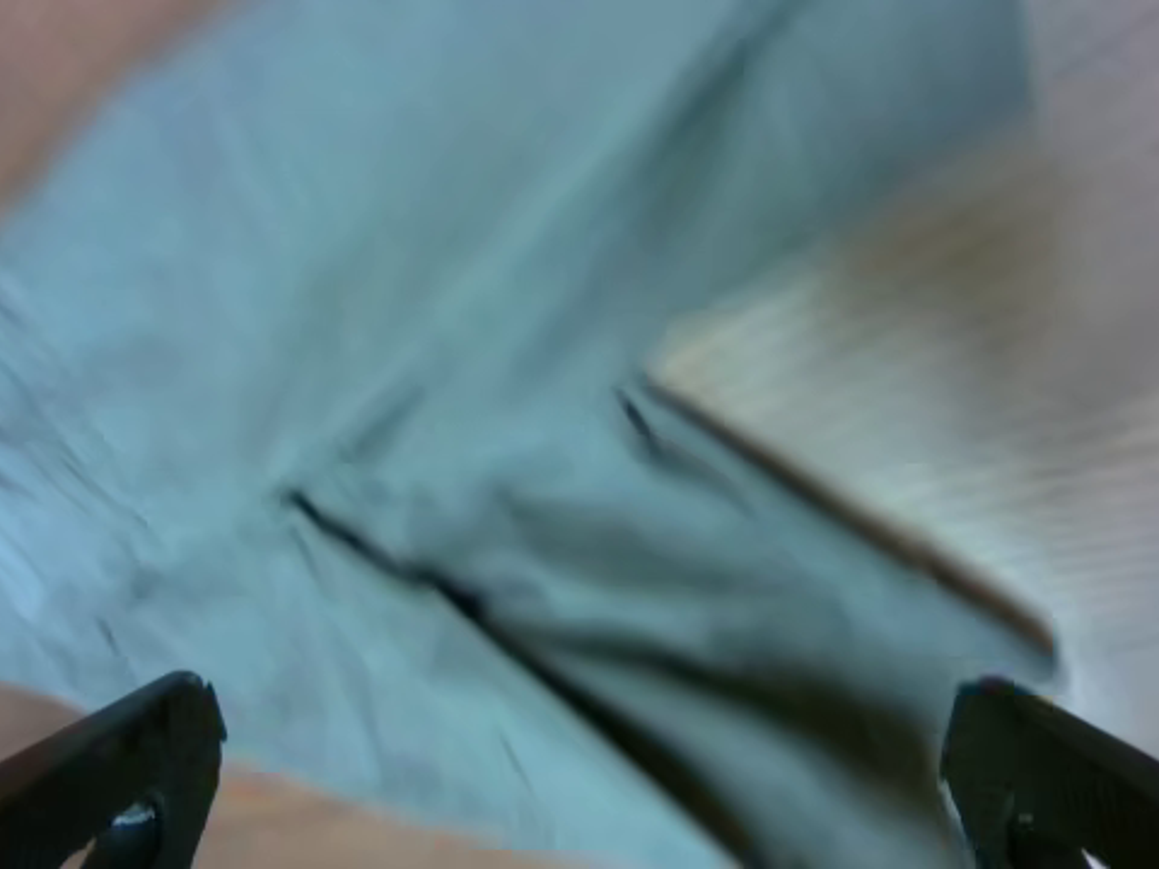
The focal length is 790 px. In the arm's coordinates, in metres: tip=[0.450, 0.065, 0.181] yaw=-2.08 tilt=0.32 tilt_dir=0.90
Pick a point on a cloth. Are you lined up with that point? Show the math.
Cloth: pixel (286, 450)
Where the gripper would land: (761, 339)
Offset right in the image ≈ -0.202 m
Offset up in the image ≈ -0.069 m
Image right, in the arm's axes = (cos(yaw), sin(yaw)) = (cos(-2.08), sin(-2.08)) = (-0.487, -0.873)
Image up, in the arm's axes = (-sin(yaw), cos(yaw)) = (0.873, -0.487)
Move = offset right × image right + offset up × image up = -0.202 × (-0.487, -0.873) + (-0.069) × (0.873, -0.487) = (0.038, 0.210) m
Goal = tip + move = (0.450, 0.065) + (0.038, 0.210) = (0.488, 0.275) m
Length of the move = √(0.038² + 0.210²) = 0.213 m
Lined up (within 0.02 m)? 0.213 ≥ 0.02, so no
